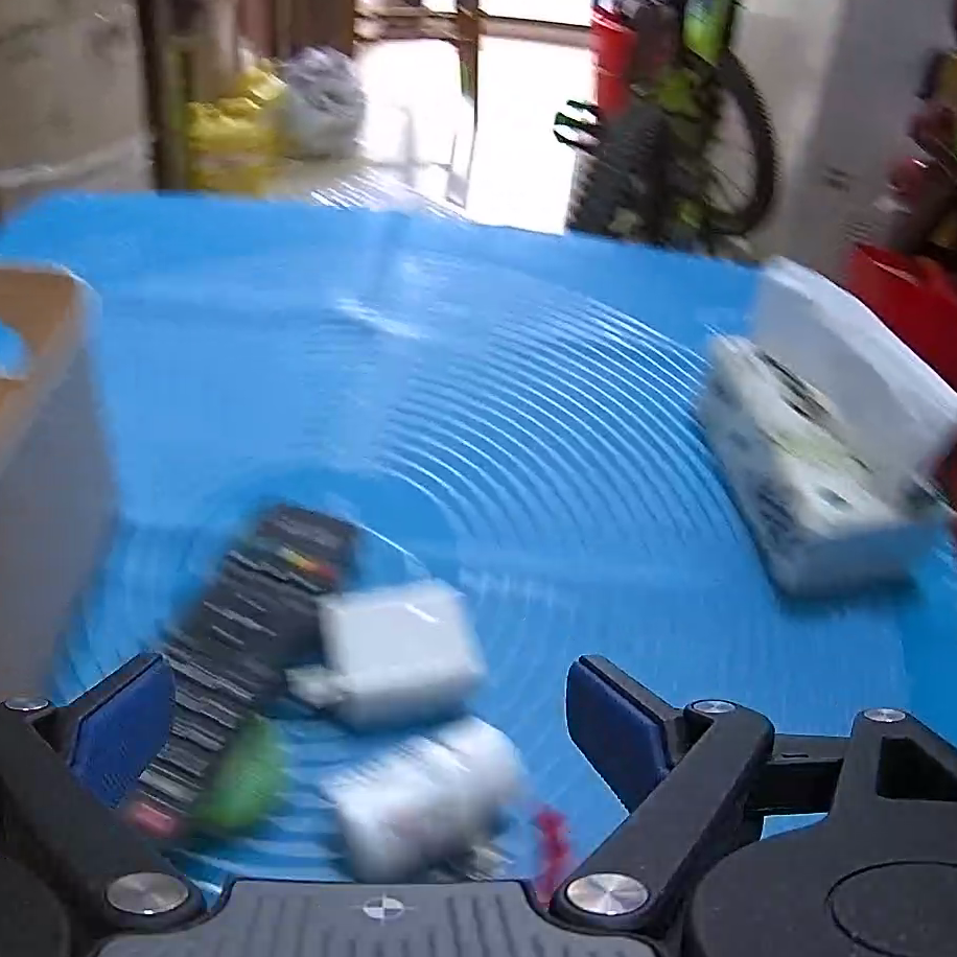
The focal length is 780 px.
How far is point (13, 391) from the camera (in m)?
0.335
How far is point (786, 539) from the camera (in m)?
0.310
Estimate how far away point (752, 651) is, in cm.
30.5
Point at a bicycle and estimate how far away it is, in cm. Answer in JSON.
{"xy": [685, 72], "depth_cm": 82.8}
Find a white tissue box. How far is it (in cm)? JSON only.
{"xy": [824, 530], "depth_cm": 29.1}
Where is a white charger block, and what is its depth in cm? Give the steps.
Location: (400, 652)
Opposite edges: (290, 671), (476, 643)
Apparent span = sqrt((476 - 290)^2 + (671 - 643)^2) = 188 px
Real span: about 7.0 cm
Depth = focal length * real span / apparent span = 780 * 7.0 / 188 = 29.0 cm
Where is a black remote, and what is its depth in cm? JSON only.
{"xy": [232, 648], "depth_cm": 27.6}
